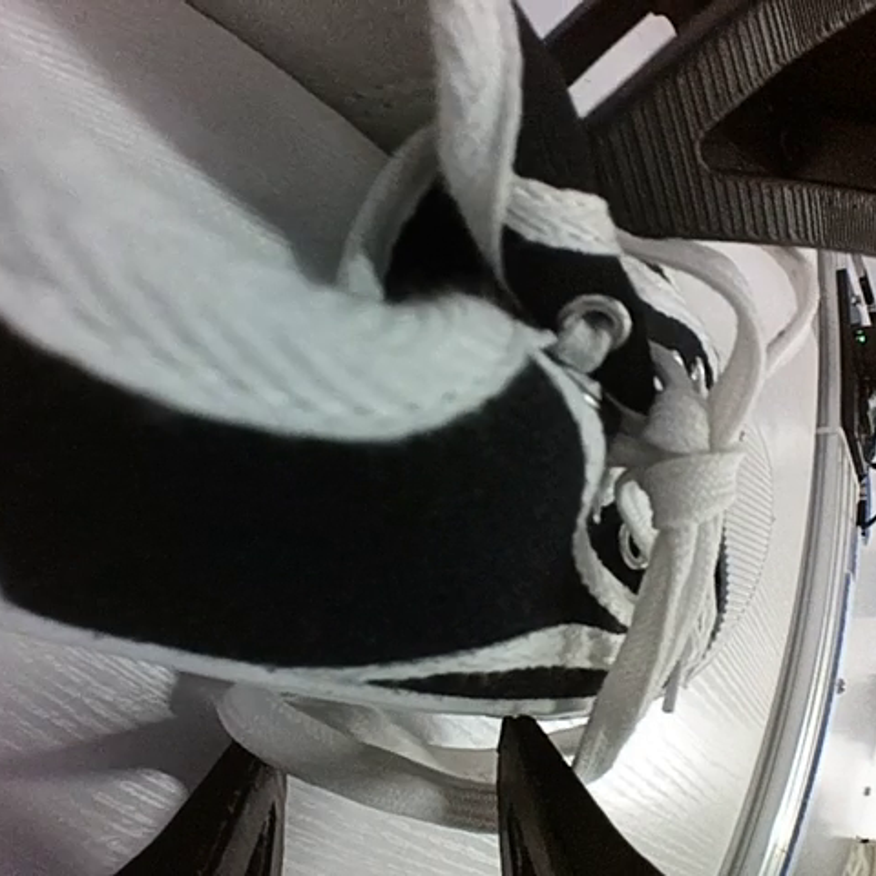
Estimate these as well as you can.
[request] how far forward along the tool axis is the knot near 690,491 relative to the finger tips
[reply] 0.6 cm
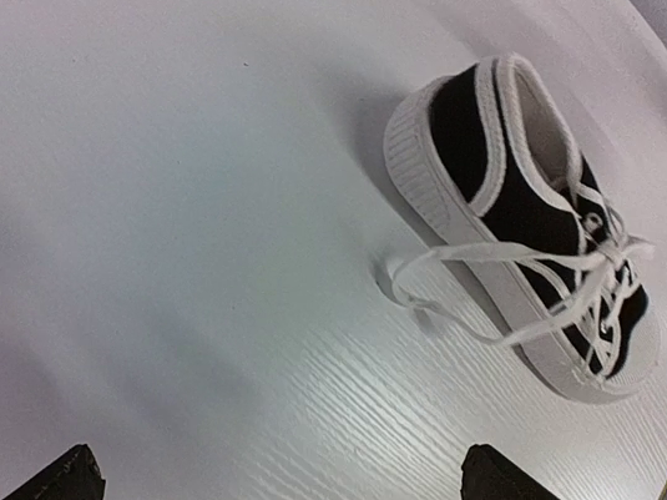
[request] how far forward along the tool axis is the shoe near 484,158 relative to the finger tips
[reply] 12.8 cm
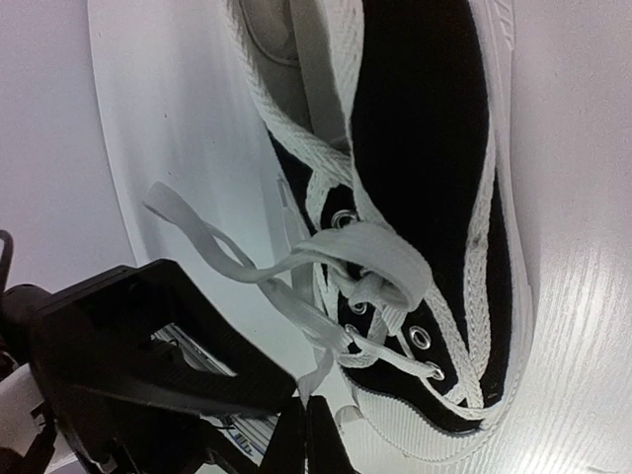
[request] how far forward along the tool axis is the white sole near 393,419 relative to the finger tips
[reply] 2.6 cm
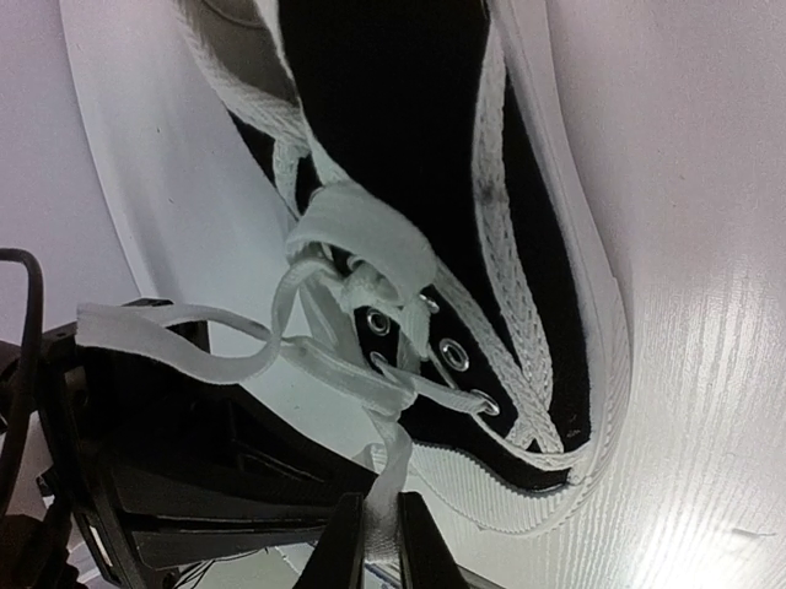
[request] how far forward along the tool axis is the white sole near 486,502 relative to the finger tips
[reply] 2.3 cm
